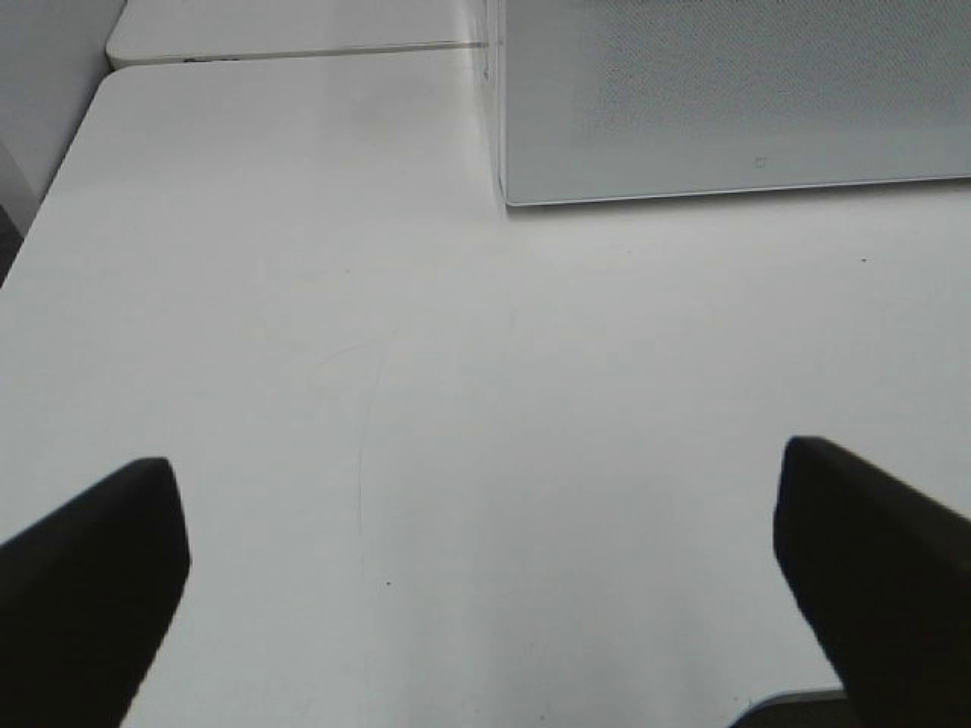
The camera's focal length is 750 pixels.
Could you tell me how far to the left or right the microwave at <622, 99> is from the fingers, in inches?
3.6 to the right
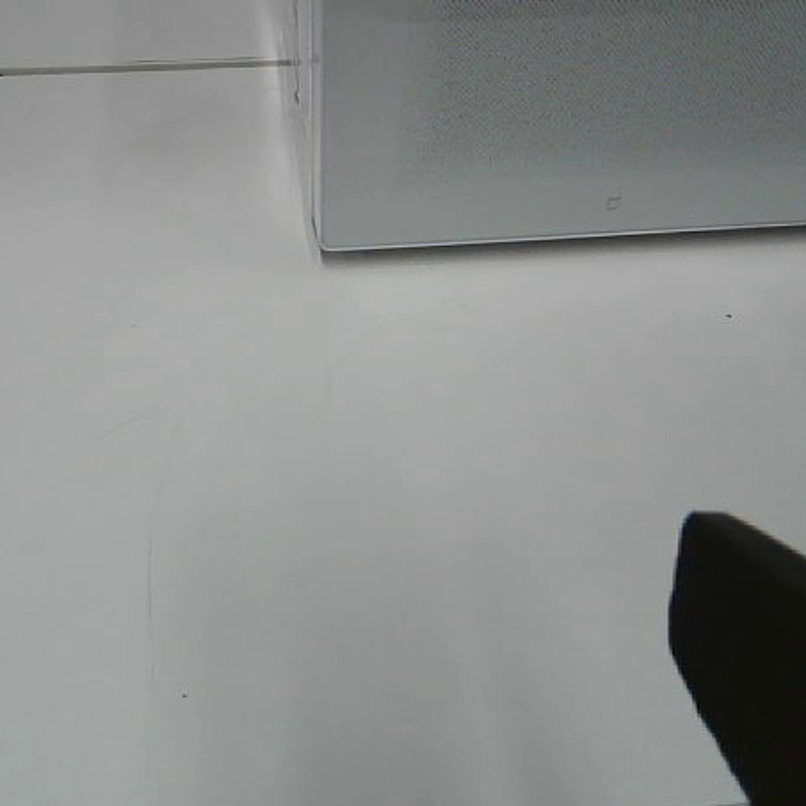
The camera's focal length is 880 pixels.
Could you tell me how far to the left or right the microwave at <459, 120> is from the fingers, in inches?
3.0 to the right
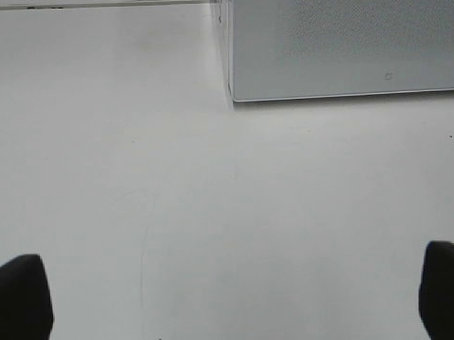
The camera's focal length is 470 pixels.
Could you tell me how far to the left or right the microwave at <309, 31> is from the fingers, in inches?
3.1 to the right
